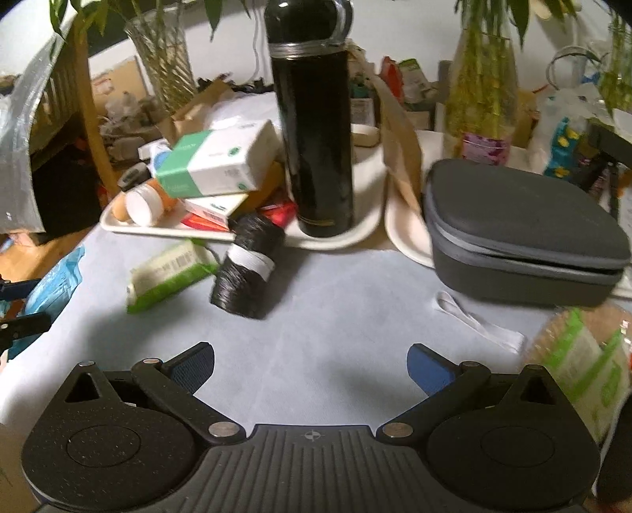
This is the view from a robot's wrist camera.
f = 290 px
Which has the larger depth value, the spot at pixel x=308, y=215 or the woven basket at x=553, y=335?
Answer:
The spot at pixel x=308, y=215.
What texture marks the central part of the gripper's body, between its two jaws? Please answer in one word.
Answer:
Ribbed
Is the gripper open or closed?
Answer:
It is open
What's the depth to the white strap at x=478, y=321, in cm? No need to be exact.
Answer:
23 cm.
Tell me the distance from the viewpoint to the white tray at x=171, y=229. Give it in cm. No need to be exact.
Answer:
34 cm.
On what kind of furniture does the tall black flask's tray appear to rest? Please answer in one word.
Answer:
Table
